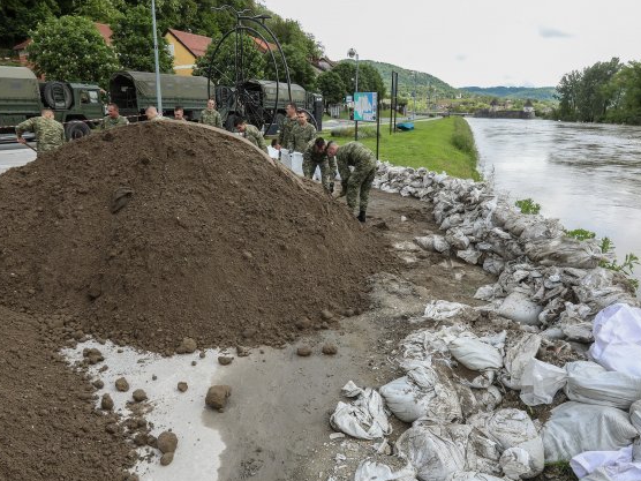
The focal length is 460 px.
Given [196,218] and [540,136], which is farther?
[540,136]

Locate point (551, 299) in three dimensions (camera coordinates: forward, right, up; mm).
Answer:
(4341, 2212, -571)

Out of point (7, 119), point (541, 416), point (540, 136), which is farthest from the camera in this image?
point (540, 136)

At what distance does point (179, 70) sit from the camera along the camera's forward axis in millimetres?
38273

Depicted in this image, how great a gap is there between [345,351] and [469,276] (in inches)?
102

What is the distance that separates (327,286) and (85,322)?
90.8 inches

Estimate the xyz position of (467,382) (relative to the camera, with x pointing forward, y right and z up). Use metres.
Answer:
(3.24, 1.06, -1.03)

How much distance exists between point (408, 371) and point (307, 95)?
1925 cm

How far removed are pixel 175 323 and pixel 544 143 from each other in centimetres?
3643

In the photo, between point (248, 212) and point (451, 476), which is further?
point (248, 212)

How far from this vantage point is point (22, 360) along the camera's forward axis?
129 inches

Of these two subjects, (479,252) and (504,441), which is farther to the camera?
(479,252)

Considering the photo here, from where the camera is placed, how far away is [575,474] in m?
2.42

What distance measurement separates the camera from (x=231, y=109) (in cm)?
1366

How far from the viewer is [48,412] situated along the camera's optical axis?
9.06 ft

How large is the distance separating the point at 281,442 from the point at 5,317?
8.74ft

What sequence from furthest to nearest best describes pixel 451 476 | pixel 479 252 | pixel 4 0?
pixel 4 0 > pixel 479 252 > pixel 451 476

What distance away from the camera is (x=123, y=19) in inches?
1071

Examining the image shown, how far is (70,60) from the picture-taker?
22.2 meters

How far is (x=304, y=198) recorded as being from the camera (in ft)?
18.0

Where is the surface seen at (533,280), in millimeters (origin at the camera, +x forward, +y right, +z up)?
(4854, 2270, -440)

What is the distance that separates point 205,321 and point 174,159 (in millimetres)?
1942

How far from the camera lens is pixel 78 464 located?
8.16 feet
